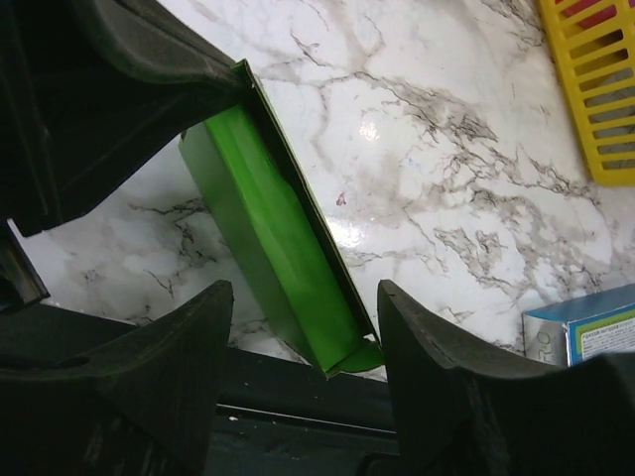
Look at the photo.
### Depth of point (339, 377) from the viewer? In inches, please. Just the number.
10

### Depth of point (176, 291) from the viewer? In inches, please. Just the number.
9

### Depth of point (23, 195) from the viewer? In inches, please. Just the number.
3

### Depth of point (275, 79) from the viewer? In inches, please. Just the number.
10

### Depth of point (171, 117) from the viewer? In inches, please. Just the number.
5

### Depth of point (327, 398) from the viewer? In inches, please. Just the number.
10

